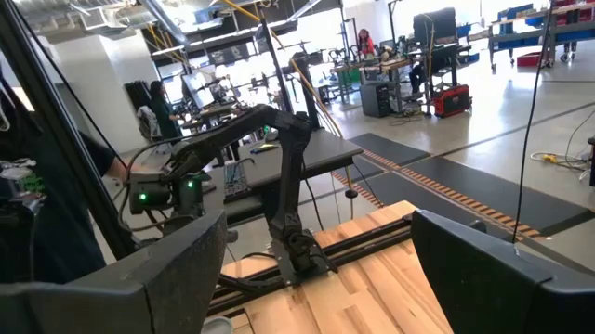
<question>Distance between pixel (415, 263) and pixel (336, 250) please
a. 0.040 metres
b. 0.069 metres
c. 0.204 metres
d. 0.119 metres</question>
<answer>c</answer>
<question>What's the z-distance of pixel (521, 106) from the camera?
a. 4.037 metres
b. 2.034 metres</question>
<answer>a</answer>
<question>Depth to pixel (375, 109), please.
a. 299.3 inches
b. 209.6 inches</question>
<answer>b</answer>
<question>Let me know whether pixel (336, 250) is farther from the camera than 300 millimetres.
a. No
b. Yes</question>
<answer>b</answer>
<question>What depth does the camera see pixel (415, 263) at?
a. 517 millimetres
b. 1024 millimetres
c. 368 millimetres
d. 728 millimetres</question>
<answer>d</answer>
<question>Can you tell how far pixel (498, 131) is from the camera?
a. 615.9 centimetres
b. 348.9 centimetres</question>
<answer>b</answer>
